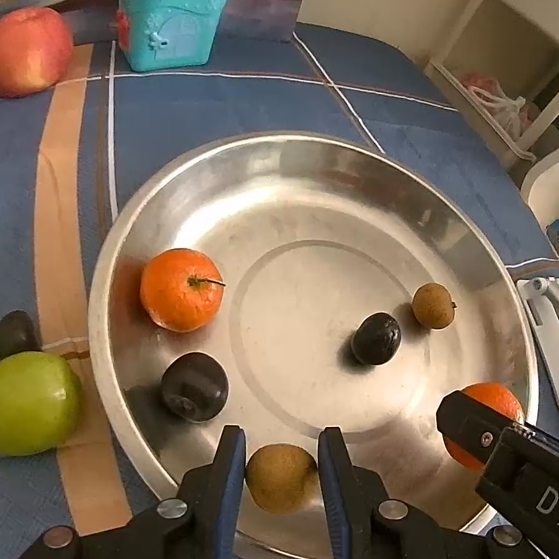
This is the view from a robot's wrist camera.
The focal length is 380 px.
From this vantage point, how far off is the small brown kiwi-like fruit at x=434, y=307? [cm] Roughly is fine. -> 20 centimeters
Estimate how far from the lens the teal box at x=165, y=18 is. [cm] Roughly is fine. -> 21 centimeters
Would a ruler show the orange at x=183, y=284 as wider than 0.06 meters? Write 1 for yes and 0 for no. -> 0
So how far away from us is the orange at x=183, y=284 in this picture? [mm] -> 151 millimeters
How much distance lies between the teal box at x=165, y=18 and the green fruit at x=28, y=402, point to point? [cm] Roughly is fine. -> 28 centimeters
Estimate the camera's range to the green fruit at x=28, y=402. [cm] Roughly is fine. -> 11 centimeters
